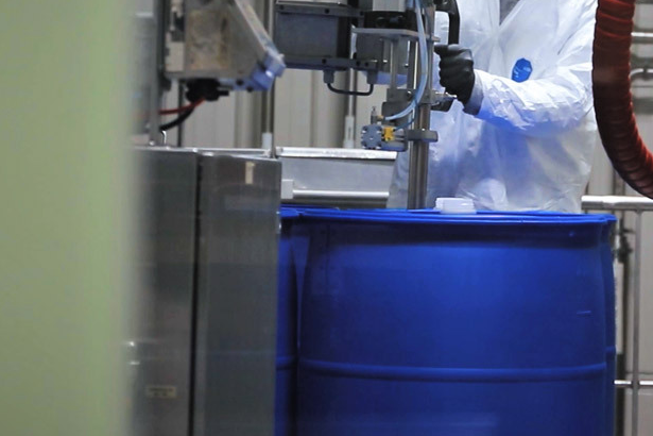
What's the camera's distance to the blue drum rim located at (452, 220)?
3.34 m
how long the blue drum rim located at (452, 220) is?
0.57 m
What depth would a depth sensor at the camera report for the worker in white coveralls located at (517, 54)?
4.13 m
